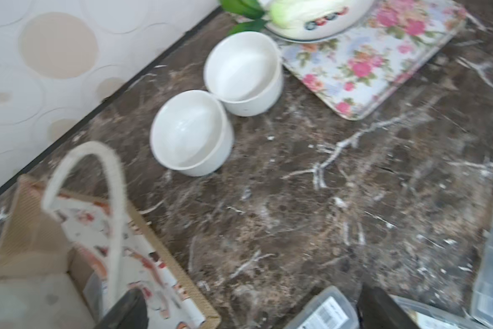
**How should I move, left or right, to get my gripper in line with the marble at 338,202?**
right

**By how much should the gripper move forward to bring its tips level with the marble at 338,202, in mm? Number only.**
216

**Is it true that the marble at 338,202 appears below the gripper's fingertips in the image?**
no

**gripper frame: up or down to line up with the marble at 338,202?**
down

